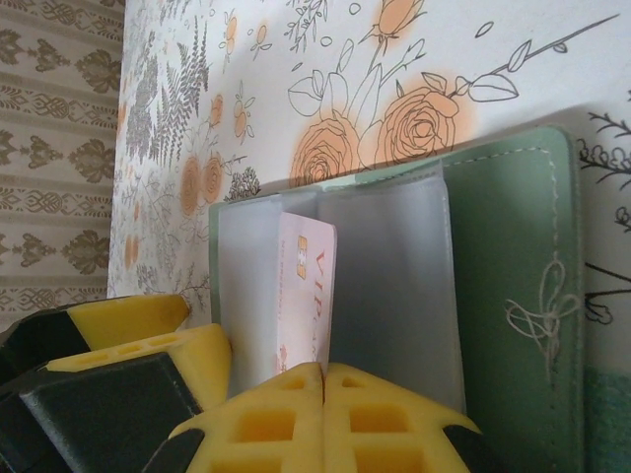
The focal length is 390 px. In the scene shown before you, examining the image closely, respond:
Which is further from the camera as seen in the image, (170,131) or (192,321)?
(170,131)

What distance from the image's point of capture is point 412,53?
10.2 centimetres

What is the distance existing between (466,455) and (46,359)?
0.219 metres

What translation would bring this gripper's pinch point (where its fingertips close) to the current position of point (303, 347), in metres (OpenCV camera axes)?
(-0.005, -0.004, 0.015)

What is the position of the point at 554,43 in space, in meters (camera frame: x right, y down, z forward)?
(0.045, -0.037, 0.073)

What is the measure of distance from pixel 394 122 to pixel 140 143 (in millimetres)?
364

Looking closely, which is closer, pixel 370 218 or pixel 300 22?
pixel 370 218

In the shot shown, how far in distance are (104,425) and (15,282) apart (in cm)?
56.0

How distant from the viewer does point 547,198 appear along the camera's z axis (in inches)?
2.73

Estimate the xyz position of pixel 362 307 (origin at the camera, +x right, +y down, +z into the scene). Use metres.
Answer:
(0.012, 0.020, 0.109)

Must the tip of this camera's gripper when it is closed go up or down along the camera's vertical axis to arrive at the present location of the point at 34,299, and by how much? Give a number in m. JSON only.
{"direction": "down", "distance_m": 0.055}

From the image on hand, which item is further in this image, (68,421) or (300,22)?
(300,22)

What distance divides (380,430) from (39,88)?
678 mm

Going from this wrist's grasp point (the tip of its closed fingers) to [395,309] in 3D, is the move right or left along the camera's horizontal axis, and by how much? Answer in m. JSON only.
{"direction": "right", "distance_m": 0.019}

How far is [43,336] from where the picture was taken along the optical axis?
19.8cm

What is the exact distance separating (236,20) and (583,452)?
226 millimetres

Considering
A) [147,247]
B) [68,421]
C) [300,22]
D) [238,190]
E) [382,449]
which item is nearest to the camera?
[382,449]

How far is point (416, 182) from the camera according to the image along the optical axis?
0.093 metres

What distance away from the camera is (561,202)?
0.068m

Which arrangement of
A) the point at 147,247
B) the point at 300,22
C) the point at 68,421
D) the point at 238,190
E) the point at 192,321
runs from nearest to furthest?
the point at 68,421 → the point at 300,22 → the point at 238,190 → the point at 192,321 → the point at 147,247

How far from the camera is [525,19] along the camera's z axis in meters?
0.078

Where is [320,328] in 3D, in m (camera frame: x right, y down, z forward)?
(0.001, 0.022, 0.094)

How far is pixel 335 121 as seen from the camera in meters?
0.128

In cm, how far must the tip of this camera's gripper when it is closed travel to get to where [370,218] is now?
4.5

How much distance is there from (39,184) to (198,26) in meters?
0.439

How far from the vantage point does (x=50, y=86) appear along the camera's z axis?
55.6cm

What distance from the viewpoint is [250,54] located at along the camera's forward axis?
187 mm
